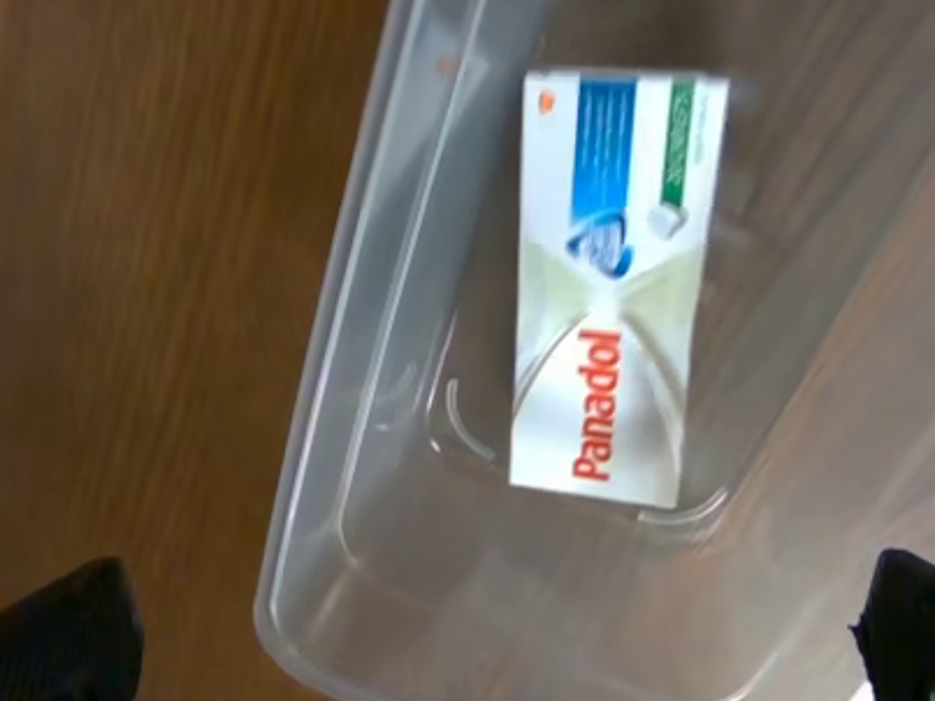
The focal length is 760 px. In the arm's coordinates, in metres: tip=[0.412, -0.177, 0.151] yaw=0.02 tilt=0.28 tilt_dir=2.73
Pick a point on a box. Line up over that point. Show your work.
Box: at (611, 284)
Where the gripper would land: (621, 303)
Error right in the image ~ -0.003 m
Error up in the image ~ 0.005 m
Image right, in the arm's axes = (cos(yaw), sin(yaw)) = (cos(0.02), sin(0.02)) = (1.000, 0.020)
Image up, in the arm's axes = (-sin(yaw), cos(yaw)) = (-0.020, 1.000)
Move = error right * image right + error up * image up = -0.003 * (1.000, 0.020) + 0.005 * (-0.020, 1.000) = (-0.003, 0.005) m
Target = tip + move = (0.412, -0.177) + (-0.003, 0.005) = (0.409, -0.172) m
Distance to move = sqrt((-0.003)**2 + 0.005**2) = 0.006 m
Already lined up (within 0.02 m)? 0.006 < 0.02, so yes
